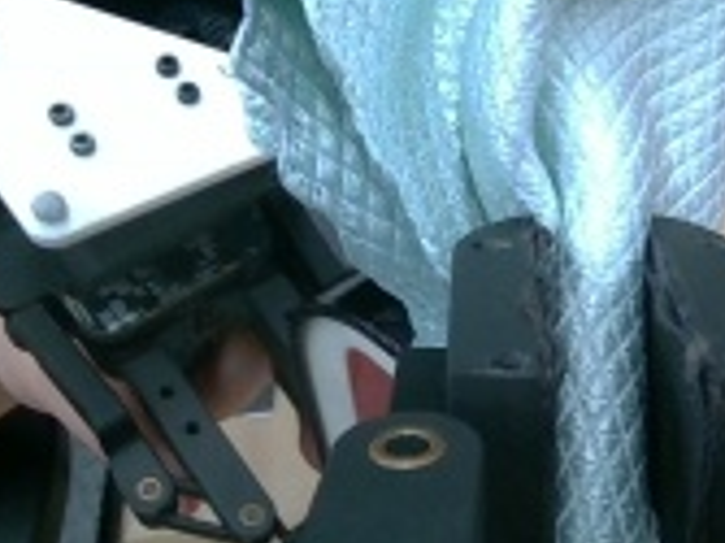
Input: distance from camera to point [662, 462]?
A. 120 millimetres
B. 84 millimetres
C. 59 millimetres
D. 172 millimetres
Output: B
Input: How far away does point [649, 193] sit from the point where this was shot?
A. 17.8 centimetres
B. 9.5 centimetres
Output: B
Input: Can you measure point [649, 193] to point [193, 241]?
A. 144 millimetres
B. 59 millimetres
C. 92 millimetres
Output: A
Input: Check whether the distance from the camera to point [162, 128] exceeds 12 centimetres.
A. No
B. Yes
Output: B
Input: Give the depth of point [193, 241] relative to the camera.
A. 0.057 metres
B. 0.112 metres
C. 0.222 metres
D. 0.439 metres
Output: C
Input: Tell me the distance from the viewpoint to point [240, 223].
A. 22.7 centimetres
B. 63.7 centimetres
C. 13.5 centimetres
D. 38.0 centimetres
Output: A
